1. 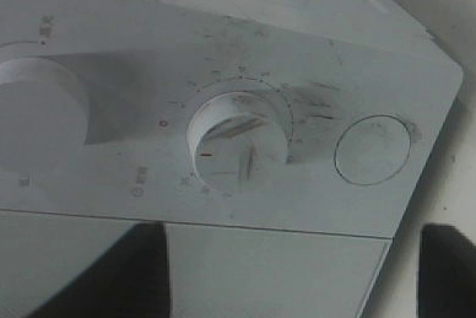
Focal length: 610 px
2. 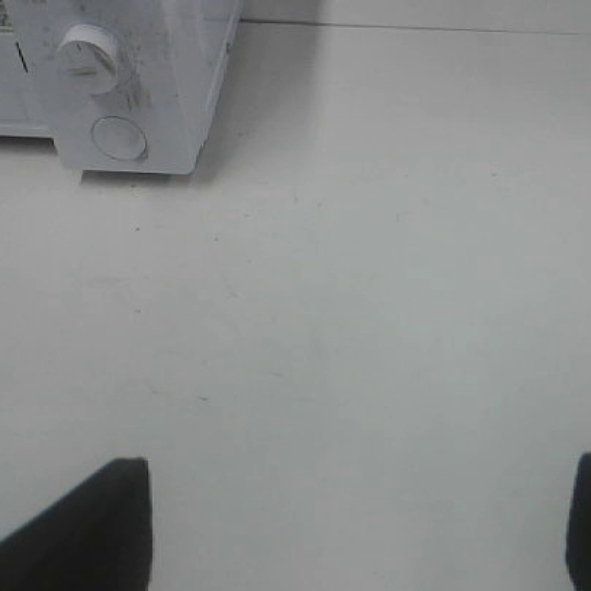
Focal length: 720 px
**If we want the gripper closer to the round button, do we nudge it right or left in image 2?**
left

